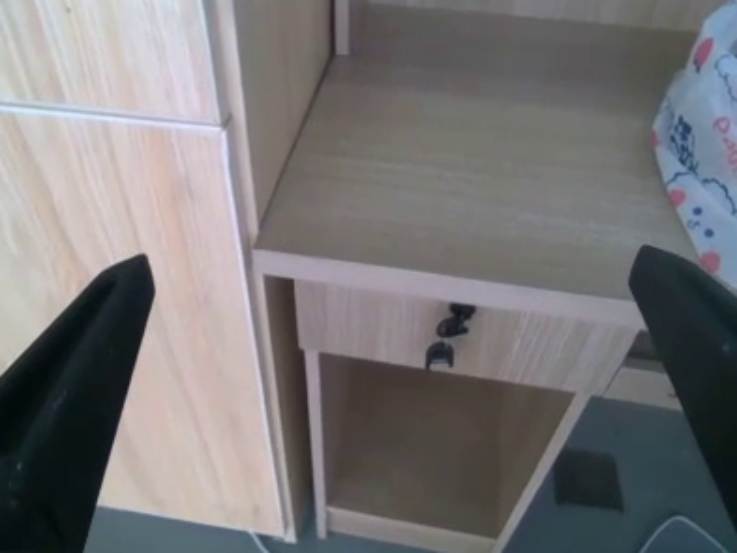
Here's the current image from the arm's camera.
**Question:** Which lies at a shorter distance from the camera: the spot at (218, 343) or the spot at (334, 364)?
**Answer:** the spot at (218, 343)

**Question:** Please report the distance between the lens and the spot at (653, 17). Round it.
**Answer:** 75 cm

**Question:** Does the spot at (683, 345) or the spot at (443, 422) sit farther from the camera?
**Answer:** the spot at (443, 422)

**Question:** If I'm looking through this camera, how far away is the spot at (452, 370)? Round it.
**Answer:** 58 cm

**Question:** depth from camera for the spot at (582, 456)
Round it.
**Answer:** 111 cm

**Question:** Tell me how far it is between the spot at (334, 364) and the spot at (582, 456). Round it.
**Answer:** 59 cm

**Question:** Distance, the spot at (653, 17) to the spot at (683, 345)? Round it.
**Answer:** 76 cm

